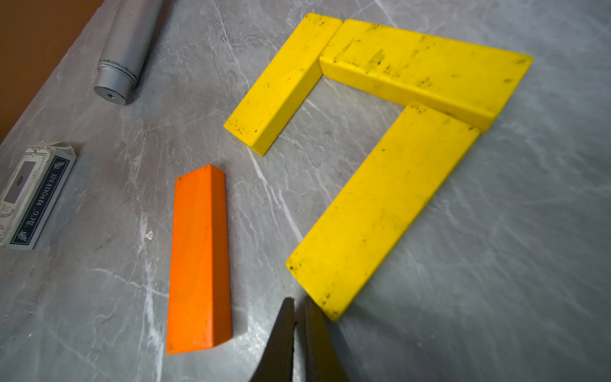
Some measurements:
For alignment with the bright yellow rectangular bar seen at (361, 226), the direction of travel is right.
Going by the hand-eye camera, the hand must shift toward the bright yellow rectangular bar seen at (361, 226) up.
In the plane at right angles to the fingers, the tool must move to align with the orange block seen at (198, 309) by 5.0cm to the left and 0.9cm down.
